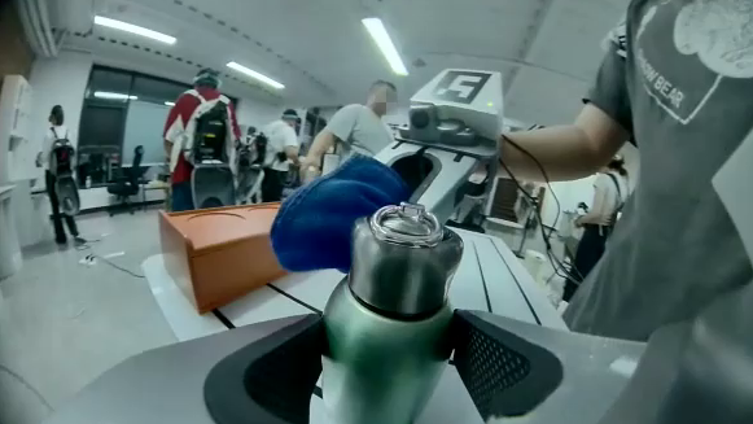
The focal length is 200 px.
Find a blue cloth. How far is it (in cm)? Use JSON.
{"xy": [315, 221], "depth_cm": 10.0}
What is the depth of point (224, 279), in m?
0.172
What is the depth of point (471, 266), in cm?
41.3
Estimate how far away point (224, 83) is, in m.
3.252
